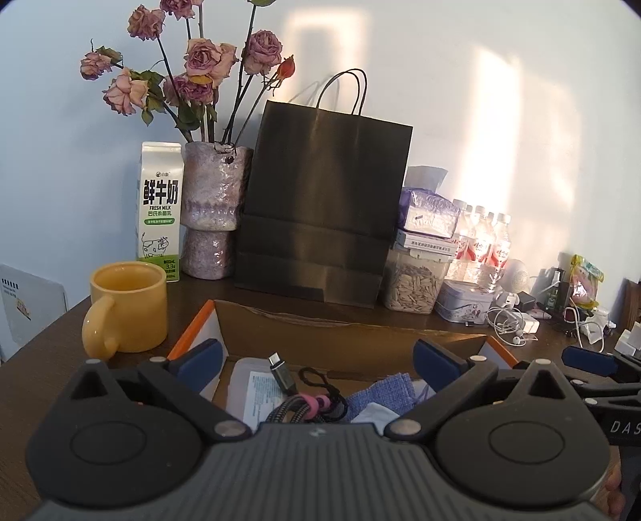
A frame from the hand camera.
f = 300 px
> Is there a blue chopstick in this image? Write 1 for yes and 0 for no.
0
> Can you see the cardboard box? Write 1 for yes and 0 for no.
1
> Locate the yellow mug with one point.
(126,306)
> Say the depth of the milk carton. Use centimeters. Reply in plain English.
The milk carton sits about 42.7 centimetres away.
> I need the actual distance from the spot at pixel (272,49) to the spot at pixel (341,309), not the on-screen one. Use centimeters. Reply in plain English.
roughly 43.6 centimetres
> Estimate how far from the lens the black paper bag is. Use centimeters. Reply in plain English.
I'd say 49.2 centimetres.
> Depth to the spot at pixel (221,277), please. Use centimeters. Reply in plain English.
That's 53.7 centimetres.
